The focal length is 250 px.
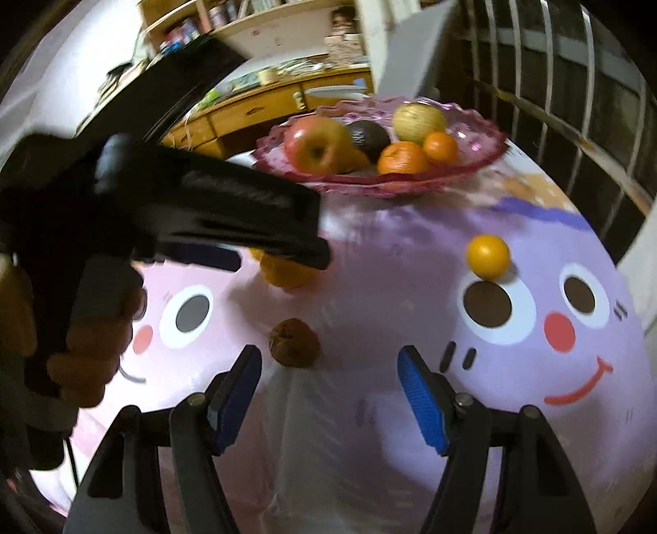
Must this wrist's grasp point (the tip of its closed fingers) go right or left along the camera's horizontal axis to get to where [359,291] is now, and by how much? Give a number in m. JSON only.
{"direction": "right", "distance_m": 0.020}

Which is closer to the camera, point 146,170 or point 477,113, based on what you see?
point 146,170

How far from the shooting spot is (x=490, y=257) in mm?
147

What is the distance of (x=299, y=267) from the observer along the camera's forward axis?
0.177 meters

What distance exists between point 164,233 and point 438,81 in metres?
0.876

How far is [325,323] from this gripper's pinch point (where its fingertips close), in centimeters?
4.4

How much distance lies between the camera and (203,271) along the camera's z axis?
235 millimetres

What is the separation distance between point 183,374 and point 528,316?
26.4cm

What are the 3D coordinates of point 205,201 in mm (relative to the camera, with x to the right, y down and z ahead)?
(-36, -24, 65)

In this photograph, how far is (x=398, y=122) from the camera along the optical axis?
0.239 m

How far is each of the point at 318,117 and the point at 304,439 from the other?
10.16 inches

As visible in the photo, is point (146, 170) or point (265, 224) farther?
point (265, 224)

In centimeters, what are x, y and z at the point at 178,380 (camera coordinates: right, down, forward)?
(-12.0, 7.7, 16.4)

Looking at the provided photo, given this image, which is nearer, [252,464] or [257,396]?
[252,464]

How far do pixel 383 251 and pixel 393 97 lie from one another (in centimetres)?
26.8

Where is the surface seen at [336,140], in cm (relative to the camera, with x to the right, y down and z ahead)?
(0.6, -12.7, 19.8)

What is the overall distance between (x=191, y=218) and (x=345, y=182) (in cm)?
11.1

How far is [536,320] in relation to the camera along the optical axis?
13.4cm

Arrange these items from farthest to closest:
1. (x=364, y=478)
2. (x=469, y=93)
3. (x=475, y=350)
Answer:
(x=469, y=93) → (x=475, y=350) → (x=364, y=478)

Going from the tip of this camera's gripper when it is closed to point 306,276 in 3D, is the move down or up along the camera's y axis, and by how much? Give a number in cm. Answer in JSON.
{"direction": "up", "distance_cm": 4.1}

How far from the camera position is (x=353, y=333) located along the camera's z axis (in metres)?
0.163

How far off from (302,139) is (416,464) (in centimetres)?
25.6

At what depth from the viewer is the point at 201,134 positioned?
39.74 inches

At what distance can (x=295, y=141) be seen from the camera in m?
0.200

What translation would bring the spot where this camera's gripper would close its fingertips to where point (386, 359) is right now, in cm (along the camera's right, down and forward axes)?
(3.4, 1.0, 1.8)

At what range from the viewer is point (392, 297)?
174mm

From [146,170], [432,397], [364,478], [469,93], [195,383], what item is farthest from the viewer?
[469,93]
